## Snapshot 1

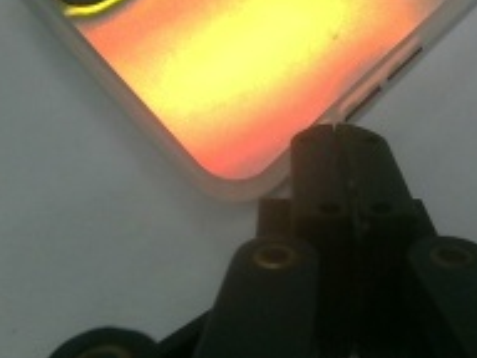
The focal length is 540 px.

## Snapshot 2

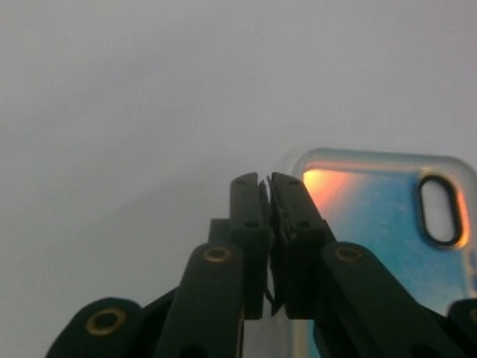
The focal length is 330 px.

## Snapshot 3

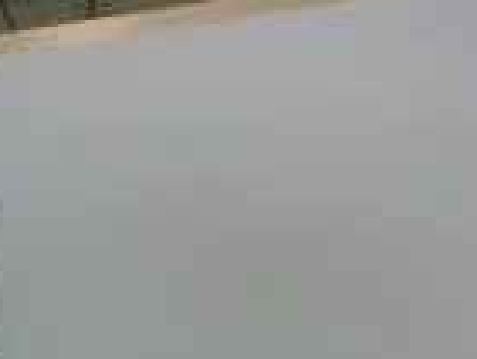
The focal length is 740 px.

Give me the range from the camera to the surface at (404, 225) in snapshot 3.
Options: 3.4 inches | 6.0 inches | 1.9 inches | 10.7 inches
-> 10.7 inches
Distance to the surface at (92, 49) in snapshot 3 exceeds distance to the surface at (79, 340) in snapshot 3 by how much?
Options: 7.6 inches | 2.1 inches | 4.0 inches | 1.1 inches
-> 7.6 inches
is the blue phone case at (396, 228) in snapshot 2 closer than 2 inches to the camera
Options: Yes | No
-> No
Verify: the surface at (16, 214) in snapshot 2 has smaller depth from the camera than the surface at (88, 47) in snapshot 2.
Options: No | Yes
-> Yes
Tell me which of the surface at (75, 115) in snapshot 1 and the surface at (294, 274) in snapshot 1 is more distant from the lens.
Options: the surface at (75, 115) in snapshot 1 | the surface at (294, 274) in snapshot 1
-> the surface at (75, 115) in snapshot 1
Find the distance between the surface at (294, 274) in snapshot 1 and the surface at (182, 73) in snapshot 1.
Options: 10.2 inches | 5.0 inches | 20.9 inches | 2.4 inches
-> 2.4 inches
